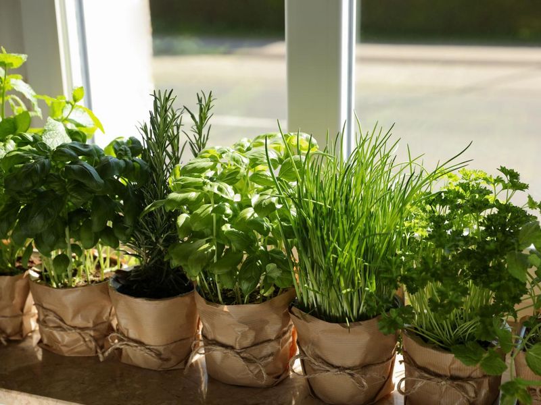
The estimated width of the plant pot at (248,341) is 11.3 cm.
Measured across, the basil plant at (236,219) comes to 19.1 cm.
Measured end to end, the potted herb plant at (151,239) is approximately 35.1 cm.
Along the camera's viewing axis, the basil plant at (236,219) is 111.1 cm out.
